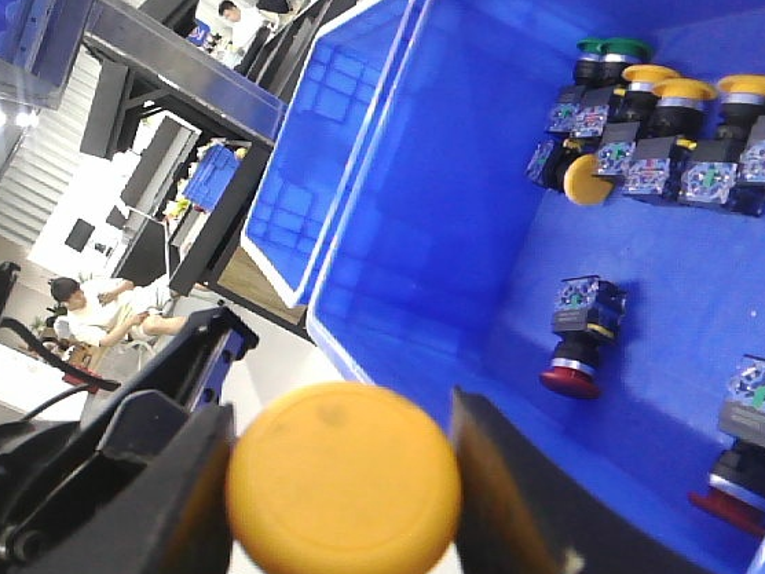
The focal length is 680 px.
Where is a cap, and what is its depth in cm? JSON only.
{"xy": [344, 503], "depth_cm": 9.5}
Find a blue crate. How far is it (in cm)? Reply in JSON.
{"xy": [472, 198], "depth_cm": 56.6}
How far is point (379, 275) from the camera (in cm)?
56.0
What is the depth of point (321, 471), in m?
0.098
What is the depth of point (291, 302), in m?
0.627
